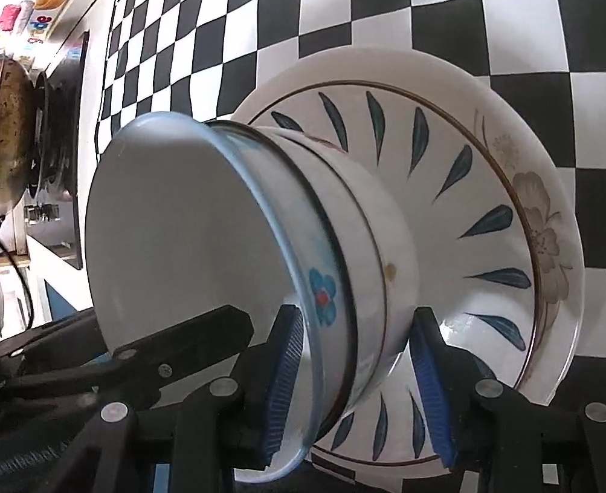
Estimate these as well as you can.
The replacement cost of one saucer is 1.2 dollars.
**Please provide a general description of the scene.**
A black gripper is positioned around a stack of tilted bowls, the outermost of which has a light blue rim. Beneath them are patterned plates resting on a black and white checkered surface. Several other items are partly visible along the left side of the view.

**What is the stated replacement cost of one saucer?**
The stated replacement cost of one saucer is 1.2 dollars.

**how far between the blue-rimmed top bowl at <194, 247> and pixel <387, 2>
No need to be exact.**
Approx. 16 centimetres.

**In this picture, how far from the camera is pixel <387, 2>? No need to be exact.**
Approx. 17 centimetres.

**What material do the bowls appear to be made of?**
Apparently glazed ceramic.

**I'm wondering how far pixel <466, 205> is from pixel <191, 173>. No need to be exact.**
Approx. 10 centimetres.

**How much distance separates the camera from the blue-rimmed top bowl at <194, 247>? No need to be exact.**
Approx. 14 centimetres.

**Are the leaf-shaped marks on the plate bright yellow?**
No, they are dark blue.

